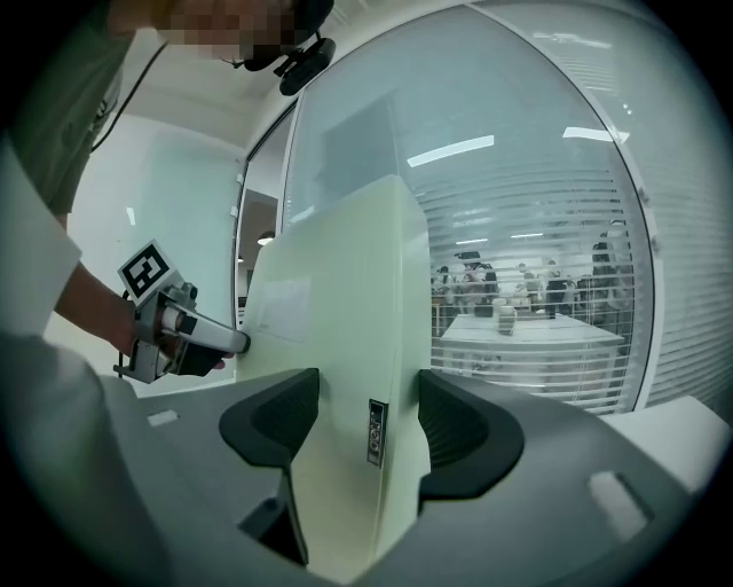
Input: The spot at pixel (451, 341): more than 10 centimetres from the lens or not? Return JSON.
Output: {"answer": true}
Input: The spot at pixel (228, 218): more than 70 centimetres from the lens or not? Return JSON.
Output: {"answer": true}
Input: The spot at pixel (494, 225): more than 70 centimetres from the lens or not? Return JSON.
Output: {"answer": false}
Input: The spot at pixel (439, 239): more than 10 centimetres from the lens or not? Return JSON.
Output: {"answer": true}
